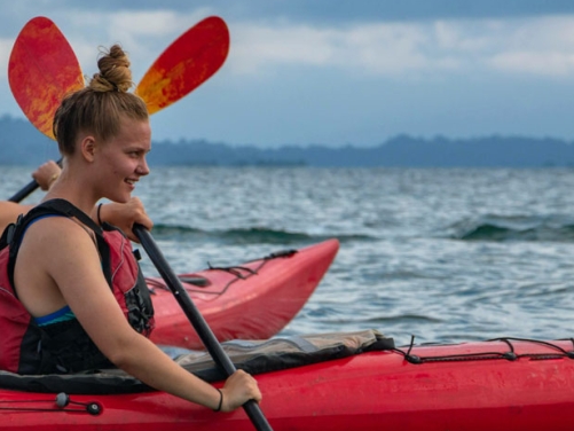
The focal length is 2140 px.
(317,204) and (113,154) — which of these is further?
(317,204)

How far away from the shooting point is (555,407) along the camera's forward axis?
26.2 feet

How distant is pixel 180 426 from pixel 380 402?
2.90 ft

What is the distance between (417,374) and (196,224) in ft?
109

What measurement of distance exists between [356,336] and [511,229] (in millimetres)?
30256

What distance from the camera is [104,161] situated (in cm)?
646

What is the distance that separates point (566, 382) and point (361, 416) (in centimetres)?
88

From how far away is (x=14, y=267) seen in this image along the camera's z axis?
21.5 feet

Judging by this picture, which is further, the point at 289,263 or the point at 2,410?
the point at 289,263

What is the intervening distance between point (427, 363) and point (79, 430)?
1536 millimetres

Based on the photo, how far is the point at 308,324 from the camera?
1608cm

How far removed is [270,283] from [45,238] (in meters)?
8.42

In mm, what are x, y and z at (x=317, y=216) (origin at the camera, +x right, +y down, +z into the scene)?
(742, 14, 51276)

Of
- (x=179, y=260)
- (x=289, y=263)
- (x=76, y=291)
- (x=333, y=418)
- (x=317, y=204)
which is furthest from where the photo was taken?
(x=317, y=204)

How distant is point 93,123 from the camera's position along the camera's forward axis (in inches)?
252

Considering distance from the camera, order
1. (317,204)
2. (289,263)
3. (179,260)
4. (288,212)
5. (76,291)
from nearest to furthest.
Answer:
(76,291), (289,263), (179,260), (288,212), (317,204)

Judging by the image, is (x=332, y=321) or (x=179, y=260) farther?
(x=179, y=260)

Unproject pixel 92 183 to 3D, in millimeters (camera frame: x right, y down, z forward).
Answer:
(-595, -96, 6551)

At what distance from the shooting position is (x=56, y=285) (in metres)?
6.49

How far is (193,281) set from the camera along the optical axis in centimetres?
1417

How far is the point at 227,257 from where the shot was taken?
93.9 feet

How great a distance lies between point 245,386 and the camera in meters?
7.08

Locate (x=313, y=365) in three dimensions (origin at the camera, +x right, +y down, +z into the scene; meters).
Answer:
(0.10, 0.55, 7.86)
